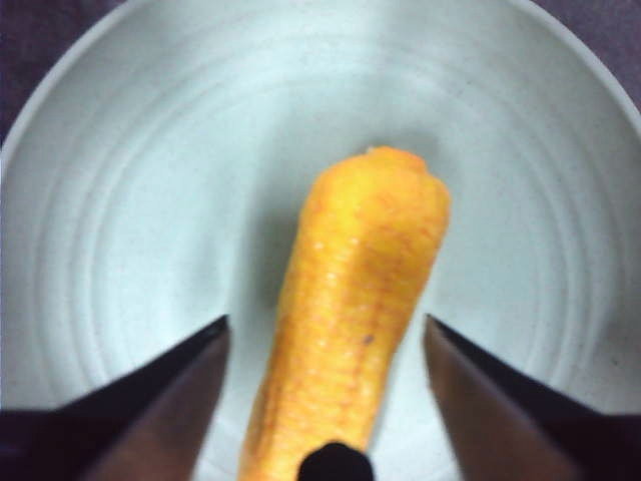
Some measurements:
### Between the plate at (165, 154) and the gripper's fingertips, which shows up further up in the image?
the plate at (165, 154)

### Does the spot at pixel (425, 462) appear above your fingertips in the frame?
no

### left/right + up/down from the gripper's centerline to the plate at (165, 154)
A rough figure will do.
left: 2 inches, up: 2 inches

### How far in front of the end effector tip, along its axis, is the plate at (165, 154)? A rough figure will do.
1 inch

